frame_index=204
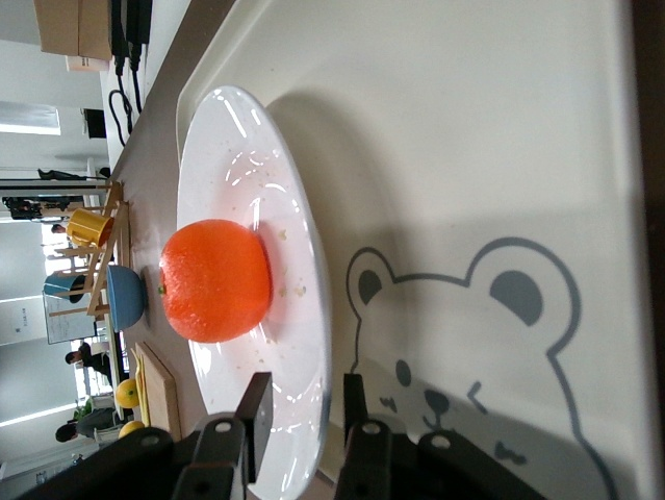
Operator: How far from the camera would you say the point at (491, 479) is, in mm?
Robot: 94
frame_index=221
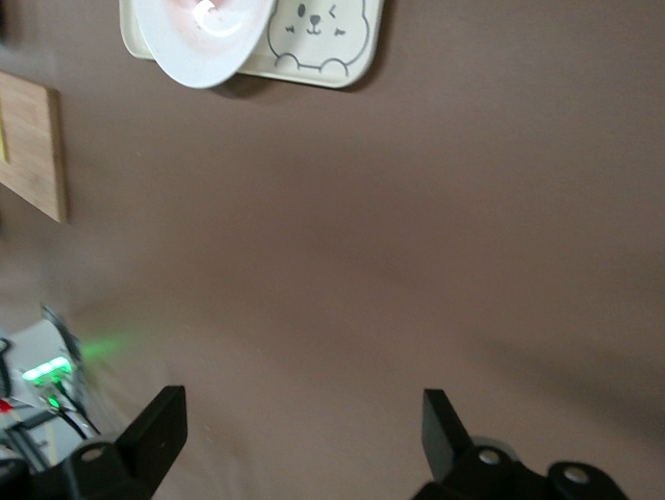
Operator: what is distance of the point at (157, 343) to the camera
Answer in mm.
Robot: 662
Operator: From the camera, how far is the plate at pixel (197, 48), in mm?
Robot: 432
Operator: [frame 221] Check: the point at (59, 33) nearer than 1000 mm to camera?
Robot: yes
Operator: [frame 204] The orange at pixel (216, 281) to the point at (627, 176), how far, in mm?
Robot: 194
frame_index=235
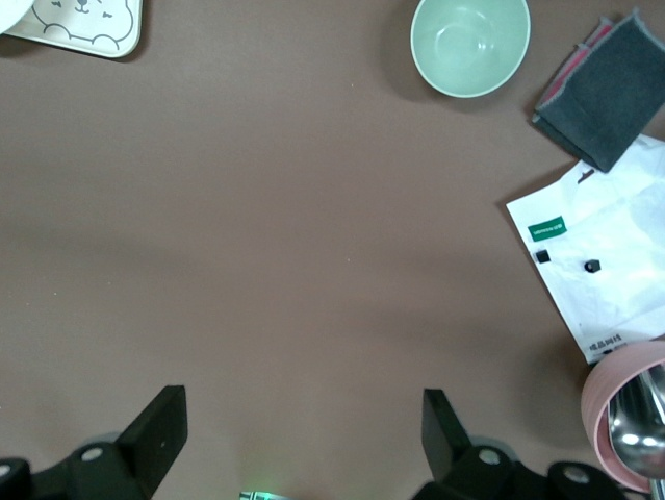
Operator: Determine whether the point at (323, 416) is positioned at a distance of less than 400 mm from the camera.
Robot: no
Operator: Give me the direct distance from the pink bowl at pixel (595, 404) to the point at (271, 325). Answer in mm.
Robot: 424
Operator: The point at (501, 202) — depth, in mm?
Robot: 503
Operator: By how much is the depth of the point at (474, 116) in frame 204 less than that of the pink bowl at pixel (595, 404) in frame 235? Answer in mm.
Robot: 361
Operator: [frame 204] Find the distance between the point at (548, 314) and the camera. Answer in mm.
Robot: 112
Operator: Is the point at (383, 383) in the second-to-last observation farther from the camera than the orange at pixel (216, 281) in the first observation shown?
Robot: yes
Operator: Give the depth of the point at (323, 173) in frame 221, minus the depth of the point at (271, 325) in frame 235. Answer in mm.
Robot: -167
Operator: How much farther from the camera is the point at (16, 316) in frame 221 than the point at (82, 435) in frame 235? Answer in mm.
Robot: 495
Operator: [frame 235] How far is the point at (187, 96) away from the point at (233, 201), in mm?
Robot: 136
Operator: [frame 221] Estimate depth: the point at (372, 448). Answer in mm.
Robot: 429
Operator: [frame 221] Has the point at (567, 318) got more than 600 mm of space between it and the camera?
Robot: no
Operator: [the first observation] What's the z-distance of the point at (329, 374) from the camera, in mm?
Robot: 149
